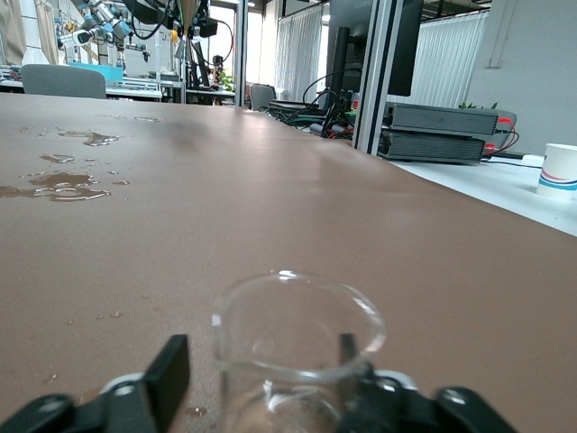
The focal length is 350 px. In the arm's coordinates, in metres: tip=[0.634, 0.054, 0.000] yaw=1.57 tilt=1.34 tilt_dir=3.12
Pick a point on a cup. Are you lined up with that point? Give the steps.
Cup: at (281, 324)
Going straight down, the gripper lands at: (266, 352)
Offset right in the picture ≈ 0.006 m
Offset up in the picture ≈ 0.023 m
Picture right, in the arm's axes = (cos(yaw), sin(yaw)) = (cos(1.57), sin(1.57)) = (0.001, 1.000)
Picture up, in the arm's axes = (-sin(yaw), cos(yaw)) = (-1.000, 0.001)
Move = offset right * picture right + offset up * picture up = 0.006 * (0.001, 1.000) + 0.023 * (-1.000, 0.001) = (-0.023, 0.006) m
New position = tip + move = (0.634, 0.054) + (-0.023, 0.006) = (0.611, 0.060) m
Length of the move = sqrt((-0.023)^2 + 0.006^2) = 0.024 m
Lined up (within 0.02 m)? 0.024 >= 0.02, so no
